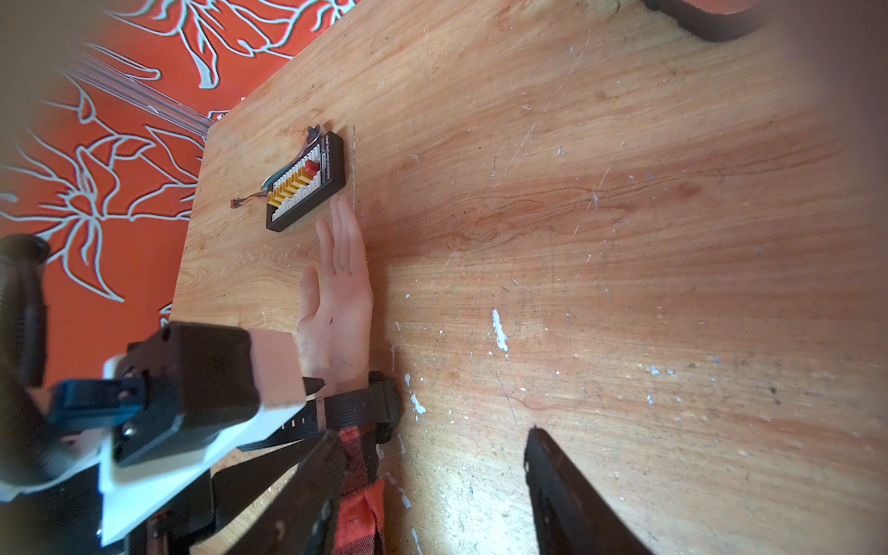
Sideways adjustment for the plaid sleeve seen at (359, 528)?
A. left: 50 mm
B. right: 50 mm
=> A
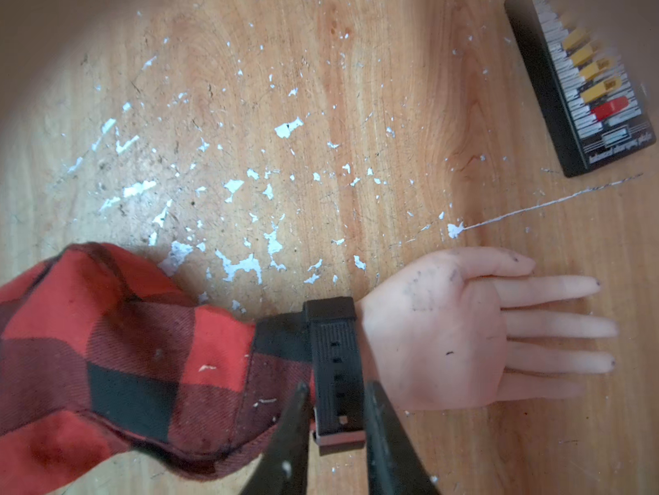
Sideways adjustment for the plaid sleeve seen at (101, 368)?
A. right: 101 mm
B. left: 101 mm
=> B
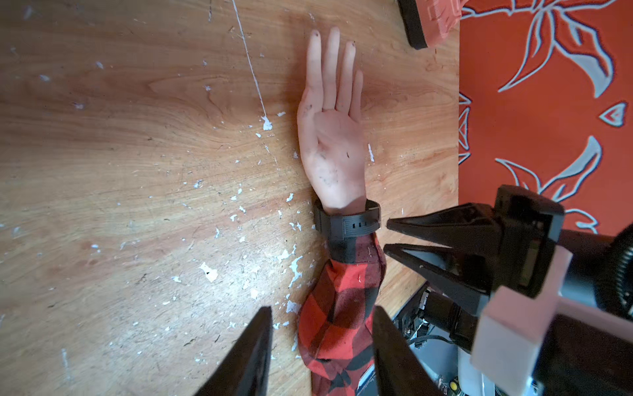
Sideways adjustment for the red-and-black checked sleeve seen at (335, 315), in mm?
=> right: 16 mm
